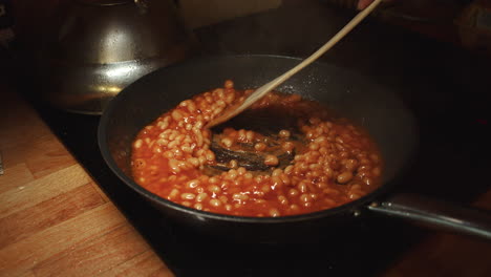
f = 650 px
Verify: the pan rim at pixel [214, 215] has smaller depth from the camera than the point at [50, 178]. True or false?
True
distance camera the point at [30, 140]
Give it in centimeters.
I'd say 80.0cm.
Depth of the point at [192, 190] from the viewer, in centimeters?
Roughly 69.1cm from the viewpoint.
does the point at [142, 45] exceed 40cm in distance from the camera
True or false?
True
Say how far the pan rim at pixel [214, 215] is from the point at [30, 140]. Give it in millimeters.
Close to 347mm.
